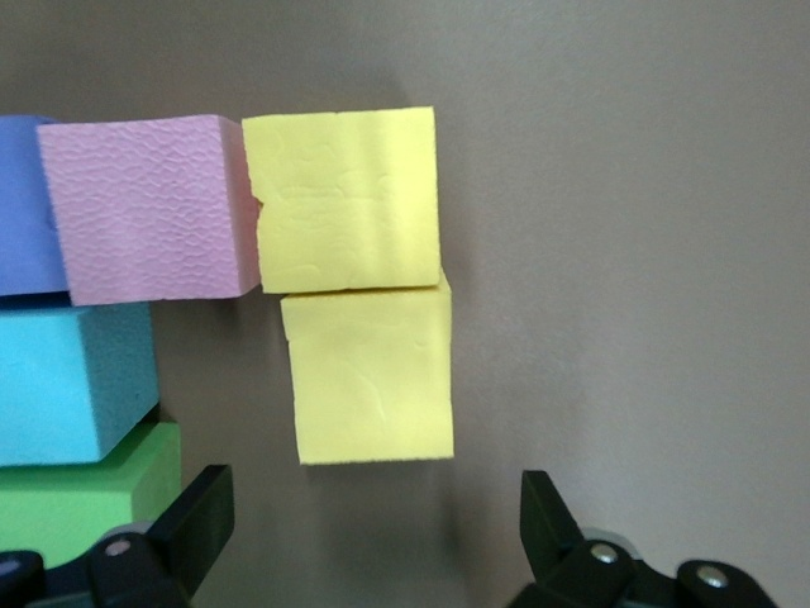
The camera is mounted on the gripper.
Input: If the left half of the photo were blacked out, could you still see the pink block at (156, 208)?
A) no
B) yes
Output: A
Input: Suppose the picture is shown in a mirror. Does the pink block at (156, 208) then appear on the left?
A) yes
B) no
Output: B
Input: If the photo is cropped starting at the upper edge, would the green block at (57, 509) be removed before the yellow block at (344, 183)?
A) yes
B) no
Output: B
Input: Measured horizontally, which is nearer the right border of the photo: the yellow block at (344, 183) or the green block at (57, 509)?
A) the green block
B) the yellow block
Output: B
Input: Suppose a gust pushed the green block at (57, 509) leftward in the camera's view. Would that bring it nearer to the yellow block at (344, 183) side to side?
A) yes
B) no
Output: B
